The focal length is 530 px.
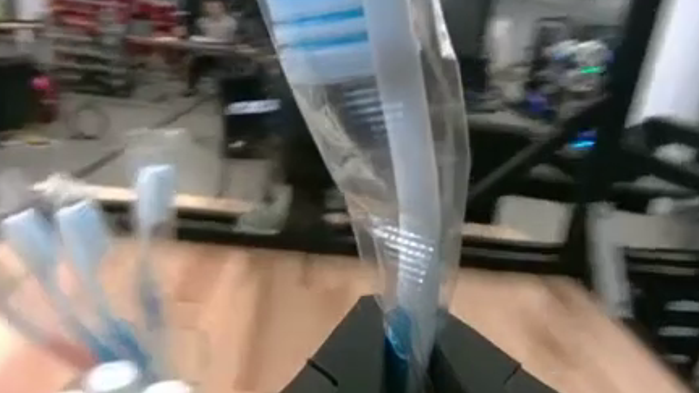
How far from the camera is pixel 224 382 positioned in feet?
1.354

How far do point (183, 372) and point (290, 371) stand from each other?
0.088m

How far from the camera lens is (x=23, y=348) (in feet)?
1.389

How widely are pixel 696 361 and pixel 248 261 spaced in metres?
0.565

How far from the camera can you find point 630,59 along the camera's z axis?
21.18 inches

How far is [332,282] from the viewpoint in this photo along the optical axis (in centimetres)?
61.5

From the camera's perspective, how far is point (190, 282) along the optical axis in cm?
57.1

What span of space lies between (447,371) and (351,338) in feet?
0.055

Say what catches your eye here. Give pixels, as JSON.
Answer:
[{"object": "wrapped toothbrush", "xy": [369, 146]}]

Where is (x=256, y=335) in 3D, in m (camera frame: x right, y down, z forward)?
(-0.088, 0.132, 0.490)

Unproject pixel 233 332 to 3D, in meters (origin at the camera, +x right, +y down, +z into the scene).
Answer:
(-0.109, 0.129, 0.487)

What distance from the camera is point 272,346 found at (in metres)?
0.475

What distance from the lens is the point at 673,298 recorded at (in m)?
0.636

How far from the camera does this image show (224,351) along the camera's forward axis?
0.456 m
